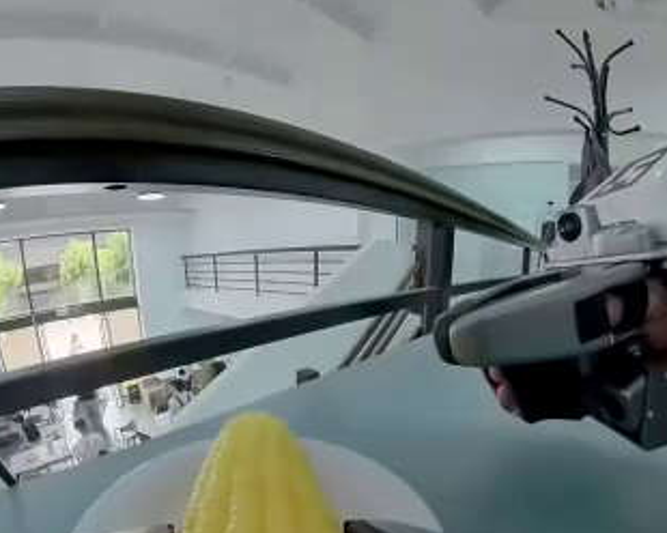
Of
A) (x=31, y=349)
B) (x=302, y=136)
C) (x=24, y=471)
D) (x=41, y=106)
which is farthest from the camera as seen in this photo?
(x=31, y=349)

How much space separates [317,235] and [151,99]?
4975 mm

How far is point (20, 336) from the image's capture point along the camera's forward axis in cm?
464.0

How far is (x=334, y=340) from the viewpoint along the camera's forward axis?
2715mm

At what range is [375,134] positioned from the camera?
445.3cm

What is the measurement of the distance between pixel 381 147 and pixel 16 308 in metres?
7.185

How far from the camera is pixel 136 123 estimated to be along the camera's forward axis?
9.60 inches

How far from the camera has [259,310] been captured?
19.557 ft

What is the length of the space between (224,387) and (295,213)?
12.675ft

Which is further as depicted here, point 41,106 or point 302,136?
point 302,136

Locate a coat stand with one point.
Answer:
[597,91]

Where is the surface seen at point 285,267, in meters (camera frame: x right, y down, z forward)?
(-0.811, 0.002, 5.608)

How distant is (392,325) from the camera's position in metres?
3.549

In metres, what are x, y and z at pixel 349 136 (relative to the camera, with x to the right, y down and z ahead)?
(0.255, -1.807, 4.697)

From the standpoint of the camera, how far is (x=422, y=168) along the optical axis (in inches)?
230.03

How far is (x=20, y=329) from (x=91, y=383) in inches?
296.32

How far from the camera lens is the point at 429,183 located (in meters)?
0.659

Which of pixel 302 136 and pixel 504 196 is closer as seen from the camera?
pixel 302 136
